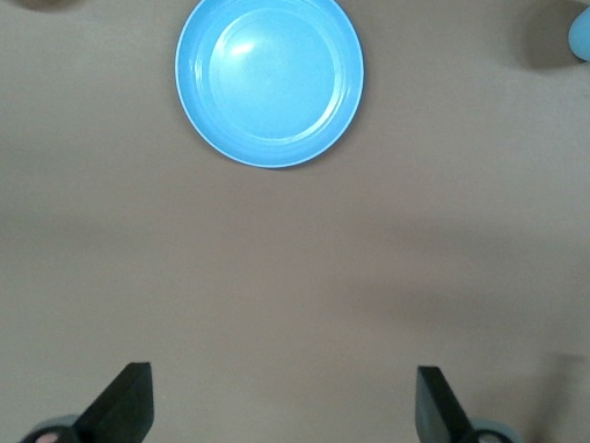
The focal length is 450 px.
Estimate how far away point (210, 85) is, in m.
0.49
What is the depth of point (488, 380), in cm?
58.5
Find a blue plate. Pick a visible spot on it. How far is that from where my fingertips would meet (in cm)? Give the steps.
Where the fingertips would meet: at (288, 376), depth ~ 16.4 cm
Blue plate: at (269, 70), depth ~ 49.0 cm
Forward = object depth - fingertip depth = 49.0 - 16.4 = 32.6 cm
Right of the fingertips ~ -4.2 cm
Down from the fingertips ~ -21.6 cm
Straight-line distance = sqrt(forward**2 + right**2 + down**2) = sqrt(32.6**2 + (-4.2)**2 + (-21.6)**2) = 39.3 cm
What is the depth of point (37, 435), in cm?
10.5
